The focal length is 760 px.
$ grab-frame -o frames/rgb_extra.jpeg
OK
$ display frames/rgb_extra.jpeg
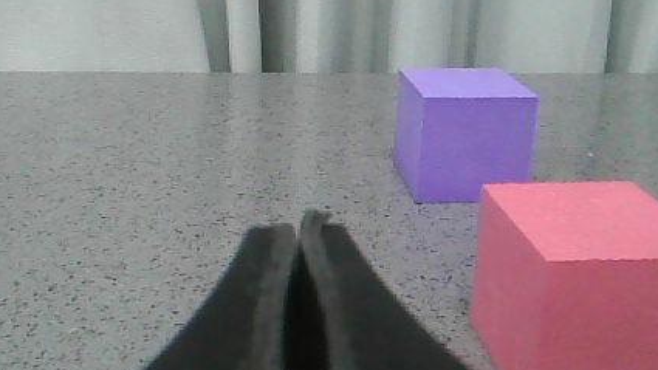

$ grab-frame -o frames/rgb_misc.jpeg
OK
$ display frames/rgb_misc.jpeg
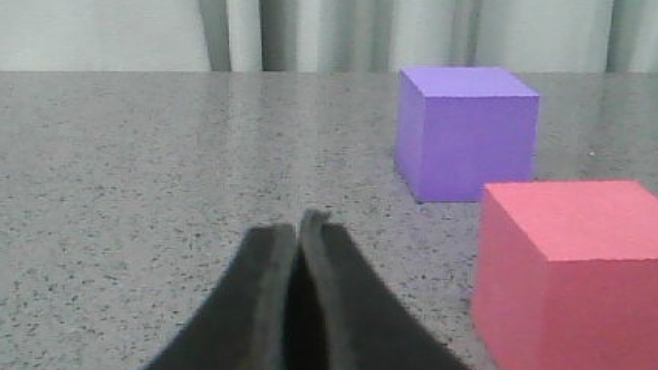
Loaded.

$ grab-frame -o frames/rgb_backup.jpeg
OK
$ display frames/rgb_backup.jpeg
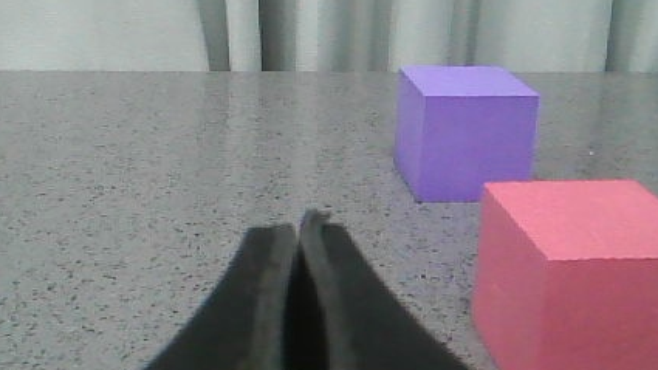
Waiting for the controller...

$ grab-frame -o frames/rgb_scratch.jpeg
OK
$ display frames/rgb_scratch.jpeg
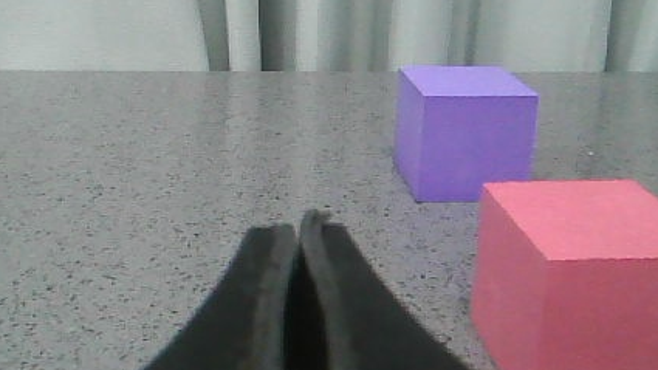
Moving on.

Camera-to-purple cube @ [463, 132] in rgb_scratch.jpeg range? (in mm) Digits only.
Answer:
398
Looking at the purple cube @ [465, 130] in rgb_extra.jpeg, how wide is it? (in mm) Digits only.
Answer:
80
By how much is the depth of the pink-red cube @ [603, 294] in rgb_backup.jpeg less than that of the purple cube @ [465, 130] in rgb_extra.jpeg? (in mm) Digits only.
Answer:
163
